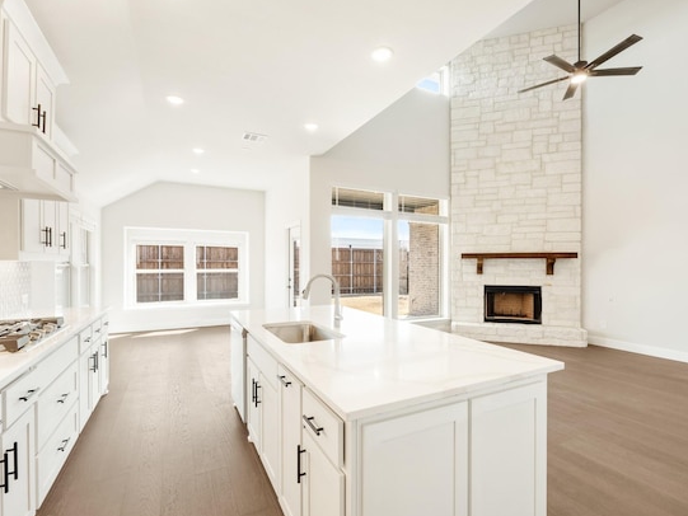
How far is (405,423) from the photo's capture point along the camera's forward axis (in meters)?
1.18

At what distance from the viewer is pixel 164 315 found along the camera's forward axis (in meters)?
6.47

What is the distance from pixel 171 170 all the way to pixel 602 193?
6724 millimetres

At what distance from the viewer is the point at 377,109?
3.43m

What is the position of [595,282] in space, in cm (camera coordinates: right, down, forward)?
(386, 38, 535)

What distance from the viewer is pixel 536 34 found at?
18.8 feet

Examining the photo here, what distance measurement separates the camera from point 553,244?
554 centimetres

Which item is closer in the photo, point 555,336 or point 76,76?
point 76,76

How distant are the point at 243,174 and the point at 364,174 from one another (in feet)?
6.81

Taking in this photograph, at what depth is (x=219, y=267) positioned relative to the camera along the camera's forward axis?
709 centimetres

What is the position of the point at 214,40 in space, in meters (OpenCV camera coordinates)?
(-0.89, -1.49, 2.38)

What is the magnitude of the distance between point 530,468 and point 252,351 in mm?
1683

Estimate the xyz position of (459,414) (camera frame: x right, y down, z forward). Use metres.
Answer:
(0.43, 0.58, 1.29)

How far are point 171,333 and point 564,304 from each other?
6564 millimetres

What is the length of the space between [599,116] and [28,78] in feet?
21.8

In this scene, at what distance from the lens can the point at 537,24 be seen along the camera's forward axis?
5.58 metres

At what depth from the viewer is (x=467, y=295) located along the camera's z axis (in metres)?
5.96

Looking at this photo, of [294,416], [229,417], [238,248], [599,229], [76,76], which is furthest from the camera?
[238,248]

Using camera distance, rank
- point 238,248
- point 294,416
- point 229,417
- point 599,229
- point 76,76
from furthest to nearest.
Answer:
point 238,248
point 599,229
point 229,417
point 76,76
point 294,416

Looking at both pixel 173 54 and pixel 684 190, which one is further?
pixel 684 190

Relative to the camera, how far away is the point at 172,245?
21.9ft

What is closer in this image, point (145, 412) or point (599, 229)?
point (145, 412)

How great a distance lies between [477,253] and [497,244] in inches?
14.8
